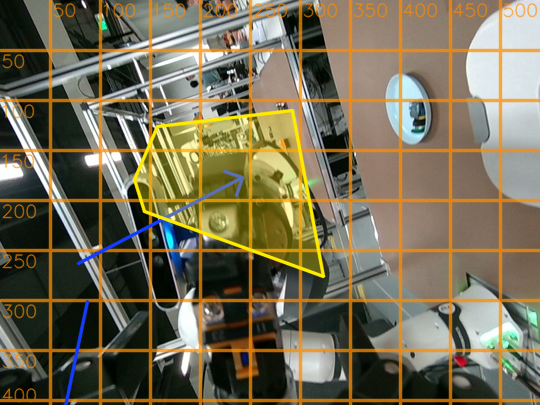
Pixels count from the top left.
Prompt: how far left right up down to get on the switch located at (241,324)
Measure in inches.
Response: left: 0.2 inches, down: 0.3 inches

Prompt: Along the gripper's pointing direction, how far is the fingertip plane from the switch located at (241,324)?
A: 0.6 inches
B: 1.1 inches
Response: A

